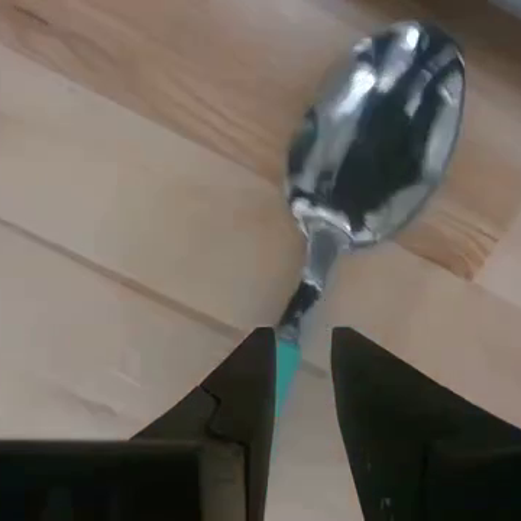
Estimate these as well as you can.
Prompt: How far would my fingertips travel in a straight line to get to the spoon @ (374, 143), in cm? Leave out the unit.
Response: 5.0

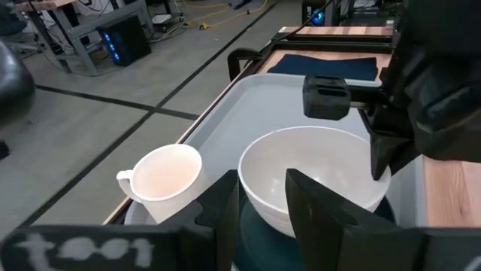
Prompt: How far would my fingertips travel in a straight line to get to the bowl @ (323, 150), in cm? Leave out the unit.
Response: 19.8

